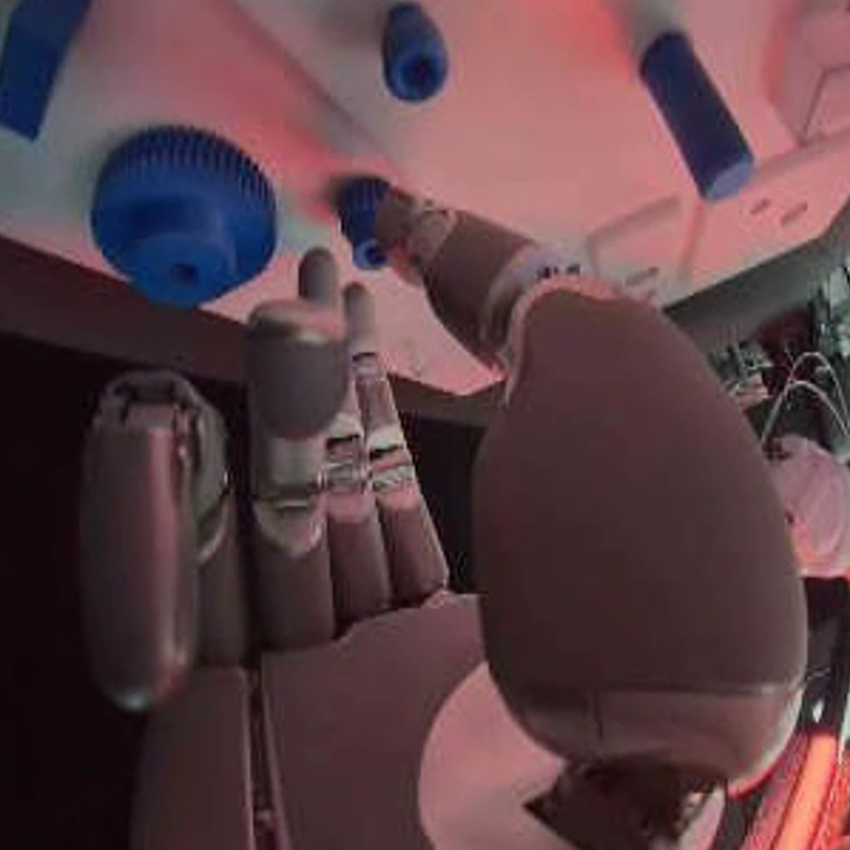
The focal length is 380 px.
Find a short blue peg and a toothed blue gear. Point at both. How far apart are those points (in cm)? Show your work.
Short blue peg: pixel (410, 46), depth ≈ 6.2 cm
Toothed blue gear: pixel (183, 211), depth ≈ 8.9 cm
Difference in the image plane ≈ 7.0 cm
Depth difference = 8.9 - 6.2 = 2.7 cm
Distance = √(difference in the image plane² + depth difference²) = √(7.0² + 2.7²) = 7.5 cm
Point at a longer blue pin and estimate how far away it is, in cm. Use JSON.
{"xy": [695, 112], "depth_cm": 7.6}
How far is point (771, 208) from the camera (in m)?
0.181
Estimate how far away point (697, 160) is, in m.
0.078
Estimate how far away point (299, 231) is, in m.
0.135
